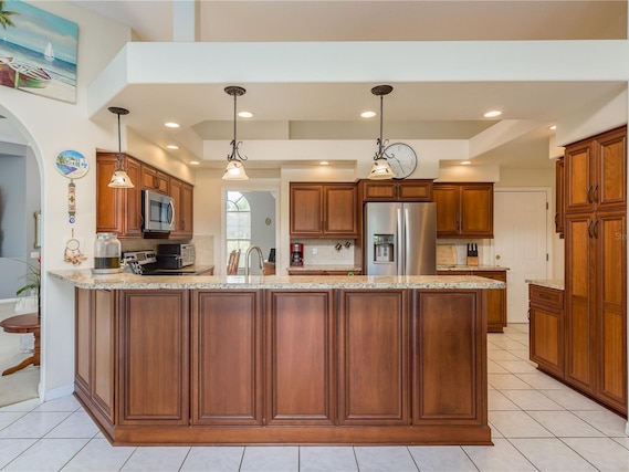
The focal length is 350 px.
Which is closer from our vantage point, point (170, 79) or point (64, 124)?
point (170, 79)

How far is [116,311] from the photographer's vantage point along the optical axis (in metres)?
2.23

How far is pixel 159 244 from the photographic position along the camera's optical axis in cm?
490

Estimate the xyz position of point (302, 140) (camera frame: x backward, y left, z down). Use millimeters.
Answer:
(-4677, 168, -1265)

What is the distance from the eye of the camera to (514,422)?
2586 millimetres

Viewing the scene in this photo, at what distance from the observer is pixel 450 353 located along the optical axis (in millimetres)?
2323

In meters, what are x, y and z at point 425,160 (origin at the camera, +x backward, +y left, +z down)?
(-4.76, -1.47, -1.00)

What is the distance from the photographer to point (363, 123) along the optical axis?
548 centimetres

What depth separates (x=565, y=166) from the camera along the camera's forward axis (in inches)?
125

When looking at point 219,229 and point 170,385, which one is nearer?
point 170,385

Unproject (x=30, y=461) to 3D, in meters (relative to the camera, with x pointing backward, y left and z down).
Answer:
(-2.03, 1.69, 1.34)

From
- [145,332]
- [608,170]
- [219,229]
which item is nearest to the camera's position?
[145,332]

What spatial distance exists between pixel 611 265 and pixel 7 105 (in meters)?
4.74

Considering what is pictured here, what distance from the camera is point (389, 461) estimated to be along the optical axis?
211 cm

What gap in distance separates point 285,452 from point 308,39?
3.54 meters

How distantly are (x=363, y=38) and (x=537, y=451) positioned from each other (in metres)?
3.60

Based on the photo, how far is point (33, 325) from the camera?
3.13 m

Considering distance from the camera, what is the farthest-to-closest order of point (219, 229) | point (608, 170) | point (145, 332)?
point (219, 229) > point (608, 170) > point (145, 332)

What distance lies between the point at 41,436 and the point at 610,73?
14.9 feet

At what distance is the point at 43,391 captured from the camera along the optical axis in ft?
9.11

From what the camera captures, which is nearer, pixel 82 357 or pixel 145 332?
pixel 145 332

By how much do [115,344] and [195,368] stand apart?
0.54m

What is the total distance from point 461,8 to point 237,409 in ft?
11.8
